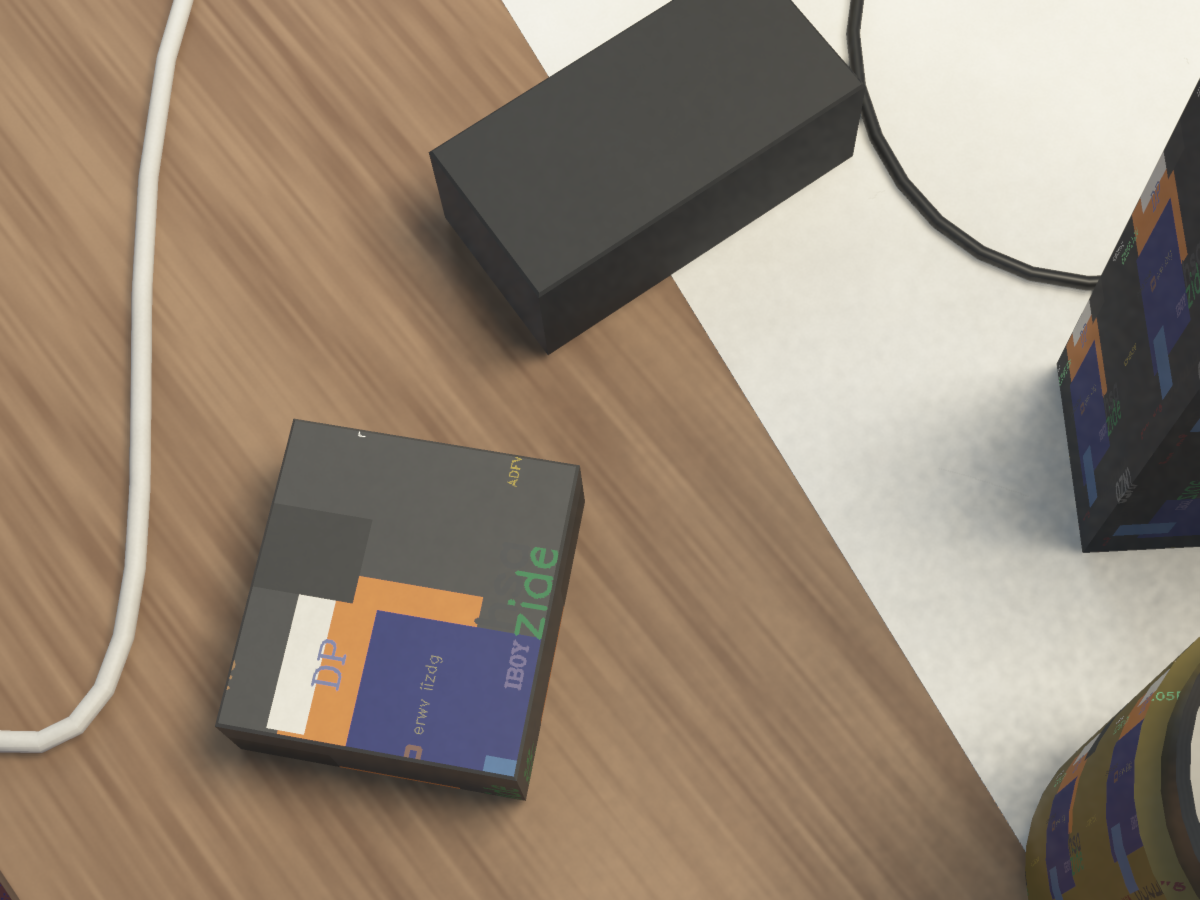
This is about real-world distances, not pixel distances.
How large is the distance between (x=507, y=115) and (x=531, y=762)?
6.55 inches

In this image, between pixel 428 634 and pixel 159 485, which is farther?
pixel 159 485

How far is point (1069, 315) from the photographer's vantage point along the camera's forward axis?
50.9 centimetres

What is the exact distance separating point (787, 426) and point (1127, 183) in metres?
0.119

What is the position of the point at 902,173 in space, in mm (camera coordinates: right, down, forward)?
(83, -76, 520)

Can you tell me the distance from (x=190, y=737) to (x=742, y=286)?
0.188 meters

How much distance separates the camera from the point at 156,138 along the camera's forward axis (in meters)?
0.532

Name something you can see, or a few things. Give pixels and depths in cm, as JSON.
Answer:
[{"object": "box", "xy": [646, 156], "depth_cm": 48.5}]

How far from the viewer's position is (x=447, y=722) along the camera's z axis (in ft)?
1.467

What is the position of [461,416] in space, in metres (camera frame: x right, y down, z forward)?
(-0.037, -0.009, 0.506)

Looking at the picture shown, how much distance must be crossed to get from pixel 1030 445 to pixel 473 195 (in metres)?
0.160

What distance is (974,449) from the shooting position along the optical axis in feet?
1.630

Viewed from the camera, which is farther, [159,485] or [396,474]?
[159,485]

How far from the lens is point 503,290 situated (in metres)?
0.511

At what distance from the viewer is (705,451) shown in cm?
50.0

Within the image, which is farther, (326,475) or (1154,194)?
(326,475)

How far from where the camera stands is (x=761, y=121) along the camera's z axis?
48.8 centimetres

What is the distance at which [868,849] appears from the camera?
0.464 m
